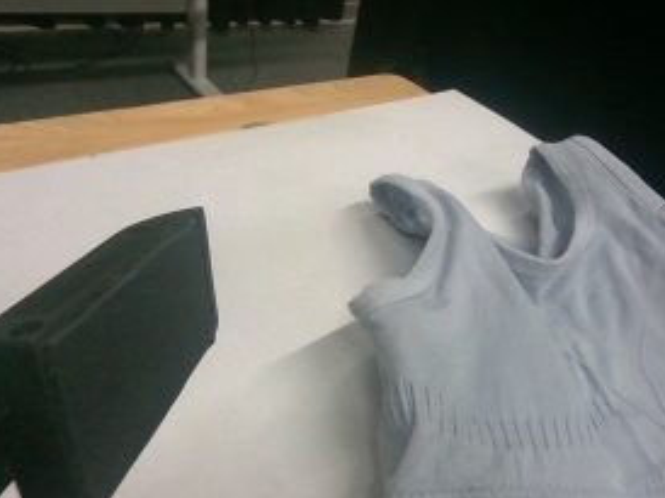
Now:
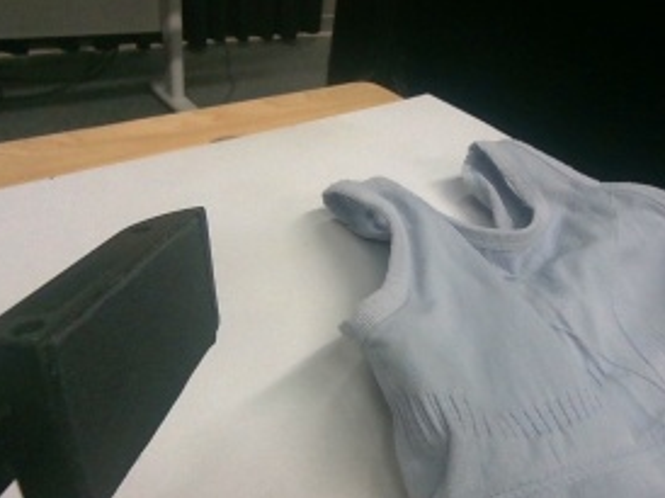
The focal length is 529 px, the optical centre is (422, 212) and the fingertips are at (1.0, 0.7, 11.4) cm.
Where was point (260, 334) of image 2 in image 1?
[289, 314]
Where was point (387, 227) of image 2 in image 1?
[427, 224]
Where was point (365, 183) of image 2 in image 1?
[414, 180]
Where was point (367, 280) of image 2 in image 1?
[396, 272]
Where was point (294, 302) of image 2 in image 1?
[325, 287]
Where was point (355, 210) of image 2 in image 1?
[401, 205]
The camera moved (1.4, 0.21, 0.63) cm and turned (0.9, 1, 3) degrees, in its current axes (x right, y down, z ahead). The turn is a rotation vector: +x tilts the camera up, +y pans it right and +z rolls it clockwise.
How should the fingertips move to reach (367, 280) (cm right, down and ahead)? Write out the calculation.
Match in image 1: (396, 272)
Lens distortion: small
Without the rotation = (396, 272) rotated by (-0.9, -1, -3) degrees = (390, 282)
Disparity in x = 390 - 367 = 23 px
Pixels from centre = 390 - 422 = -32 px
Depth = (focal length * move right - pixels from centre * move ahead) / disparity = (529 * 1.4 - (-32) * 0.63) / 23 = (740.6 - (-20.16)) / 23 = 760.76 / 23 = 33.1 cm
Right of the camera = (x - centre x) * depth / focal length = (367 - 422) * 33.1 / 529 = -3.4 cm
Down from the camera = (y - centre y) * depth / focal length = (280 - 212) * 33.1 / 529 = 4.3 cm
From the fingertips = (right, down, depth) - fingertips = (-3.4, 4.3, 33.1) - (1.0, 0.7, 11.4) = (-4.4, 3.6, 21.7) cm
Would closing now pinch that exact spot? no
